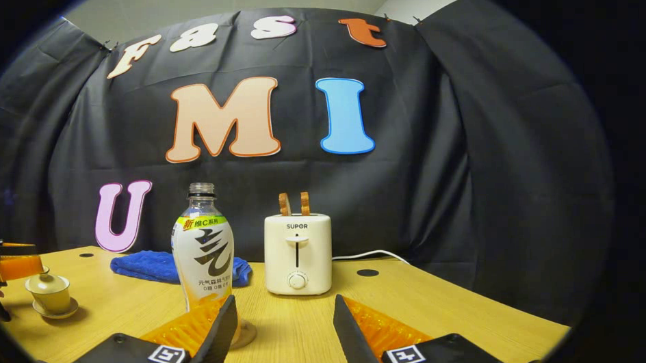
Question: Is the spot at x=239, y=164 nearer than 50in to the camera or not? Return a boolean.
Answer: true

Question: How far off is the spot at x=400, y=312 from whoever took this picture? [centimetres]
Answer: approximately 27.5cm

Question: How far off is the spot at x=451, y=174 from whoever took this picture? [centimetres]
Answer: approximately 62.2cm

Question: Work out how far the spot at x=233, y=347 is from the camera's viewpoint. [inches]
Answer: approximately 6.7in

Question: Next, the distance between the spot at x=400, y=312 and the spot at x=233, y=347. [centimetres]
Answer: approximately 25.3cm

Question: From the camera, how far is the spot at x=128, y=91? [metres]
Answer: approximately 0.561m

